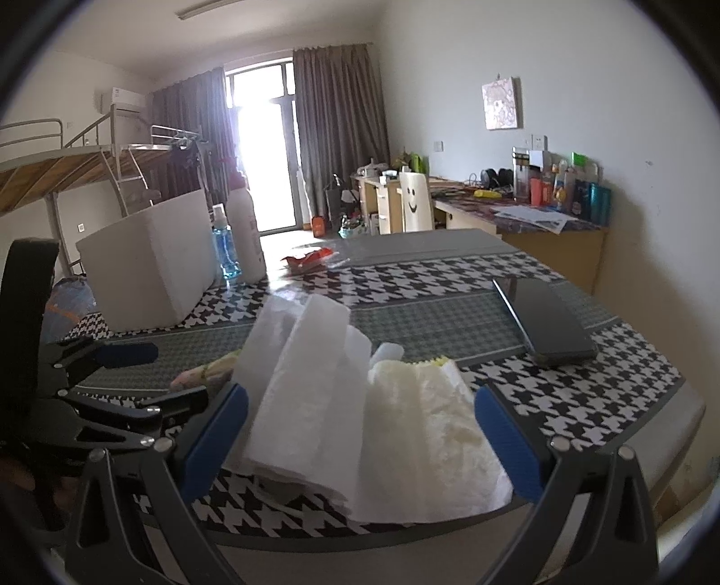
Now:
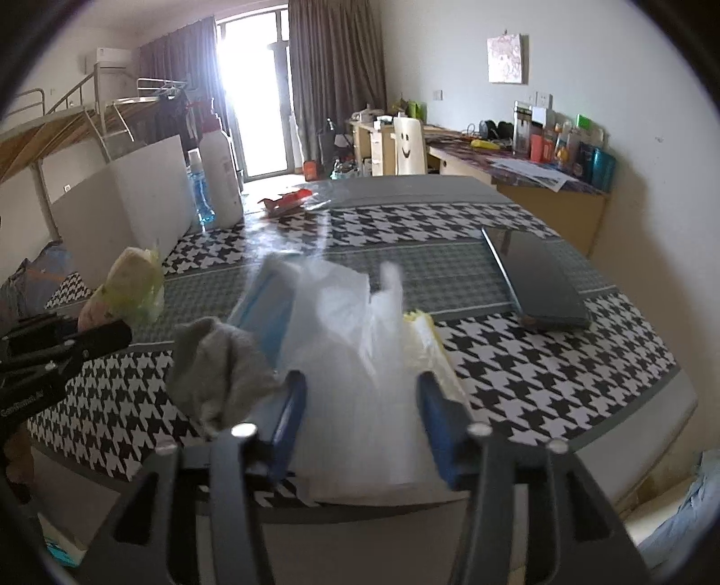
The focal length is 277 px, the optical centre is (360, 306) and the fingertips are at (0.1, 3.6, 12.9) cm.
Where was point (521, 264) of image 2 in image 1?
[531, 309]
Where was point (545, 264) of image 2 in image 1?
[552, 306]
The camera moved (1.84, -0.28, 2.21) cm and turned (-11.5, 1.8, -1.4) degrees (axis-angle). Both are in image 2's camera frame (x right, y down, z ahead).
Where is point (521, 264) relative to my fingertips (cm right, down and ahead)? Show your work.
Same point in image 1: (531, 309)
Lens distortion: too large to triangulate
Depth ~ 23.1 cm
Right of the camera ~ 15.5 cm
Down from the camera ~ -4.0 cm
From the fingertips = (right, down, depth) - fingertips = (15.5, -4.0, 23.1) - (0.1, 3.6, 12.9) = (15.4, -7.6, 10.2) cm
Would the fingertips close on that exact spot? no
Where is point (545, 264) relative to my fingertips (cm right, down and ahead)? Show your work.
Same point in image 1: (552, 306)
Lens distortion: too large to triangulate
Depth ~ 23.1 cm
Right of the camera ~ 18.6 cm
Down from the camera ~ -4.3 cm
From the fingertips = (right, down, depth) - fingertips = (18.6, -4.3, 23.1) - (0.1, 3.6, 12.9) = (18.5, -7.9, 10.2) cm
Would the fingertips close on that exact spot? no
